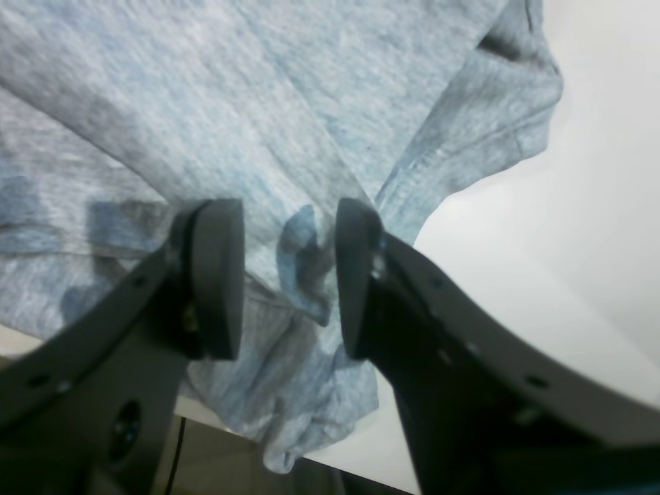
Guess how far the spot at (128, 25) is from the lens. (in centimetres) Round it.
That's 11 centimetres.

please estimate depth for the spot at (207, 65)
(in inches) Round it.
About 5 inches.

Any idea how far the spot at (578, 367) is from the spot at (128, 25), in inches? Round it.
My estimate is 12 inches.

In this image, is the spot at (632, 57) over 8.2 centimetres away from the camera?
yes

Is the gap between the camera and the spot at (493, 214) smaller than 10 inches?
yes

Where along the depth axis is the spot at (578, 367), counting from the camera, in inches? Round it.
It's 10 inches away.

